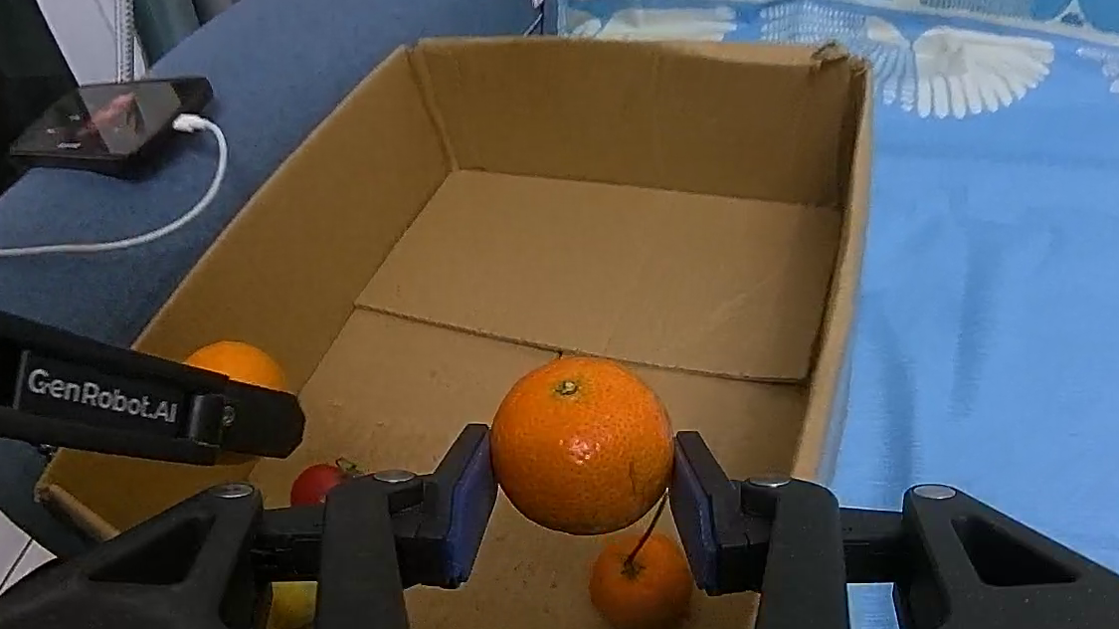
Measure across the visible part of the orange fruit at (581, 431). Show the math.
True span ≈ 3.3 cm
Edge pixels: (581, 357), (581, 533)
Span in the image = 533 − 357 = 176 px
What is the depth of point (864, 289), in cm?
40.3
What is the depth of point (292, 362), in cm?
38.1
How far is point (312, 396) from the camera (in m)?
0.38
